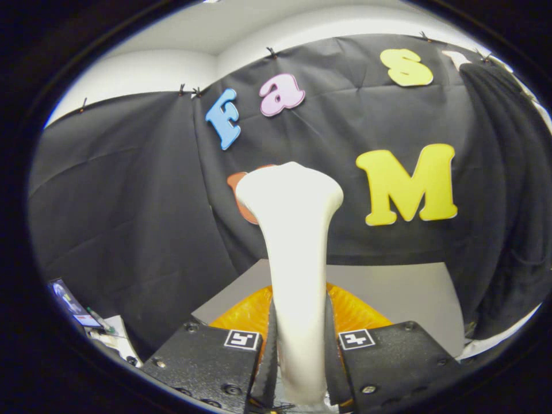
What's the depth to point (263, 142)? ~29.6 in
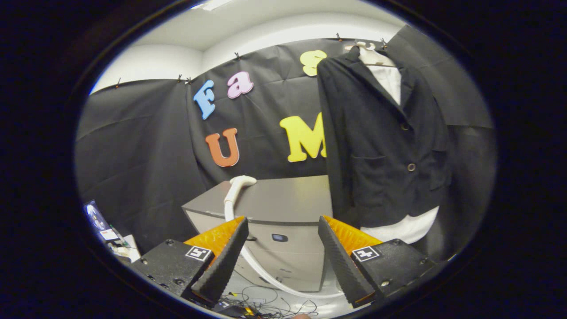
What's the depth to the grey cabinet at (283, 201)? ~16.6 in
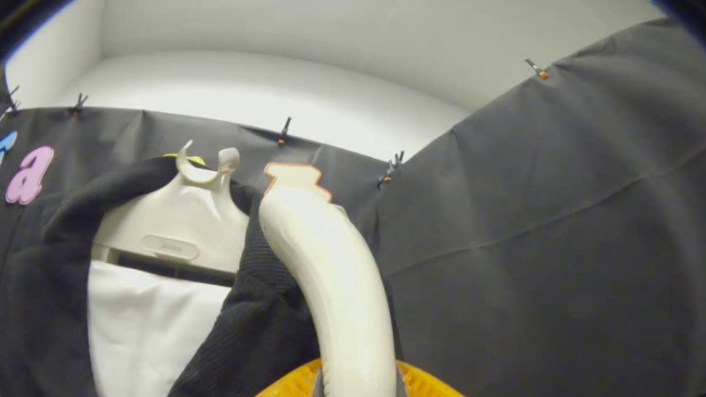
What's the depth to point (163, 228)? ~7.5 in
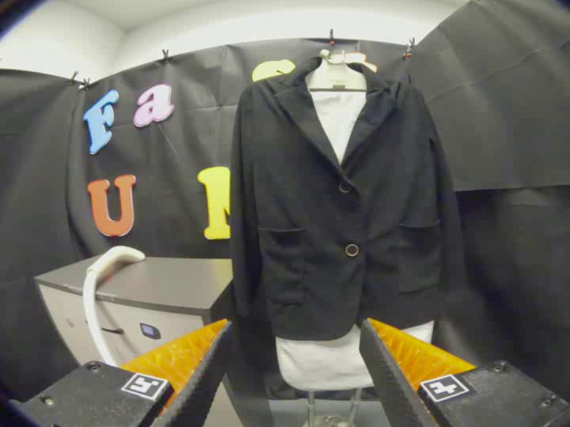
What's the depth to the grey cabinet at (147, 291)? ~17.3 in
